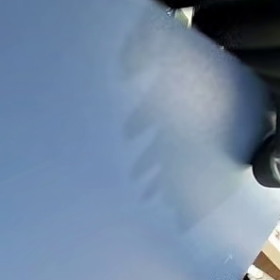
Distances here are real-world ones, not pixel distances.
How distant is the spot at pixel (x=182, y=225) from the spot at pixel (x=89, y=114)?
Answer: Best guess: 56mm.
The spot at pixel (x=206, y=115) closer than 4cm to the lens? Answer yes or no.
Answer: no
